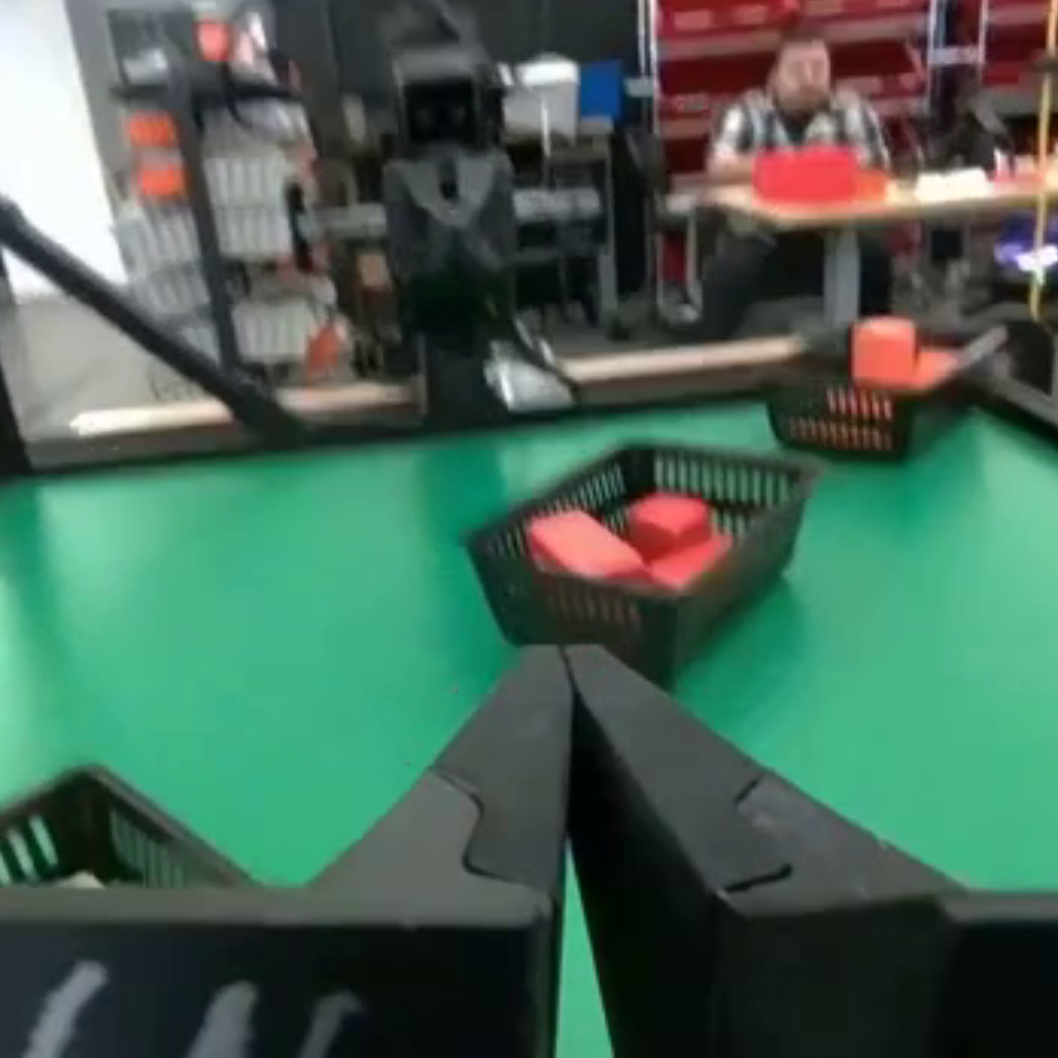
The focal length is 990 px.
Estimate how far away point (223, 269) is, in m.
2.744
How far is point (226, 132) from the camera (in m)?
2.676
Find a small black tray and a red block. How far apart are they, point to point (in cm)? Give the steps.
Small black tray: pixel (646, 621), depth ~ 38.7 cm
Red block: pixel (576, 551), depth ~ 42.5 cm
Gap across the image ~ 3.5 cm
Depth gap = 42.5 - 38.7 = 3.8 cm
Total distance = sqrt(gap across the image**2 + depth gap**2) = sqrt(3.5**2 + 3.8**2) = 5.2 cm
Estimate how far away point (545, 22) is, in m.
4.401
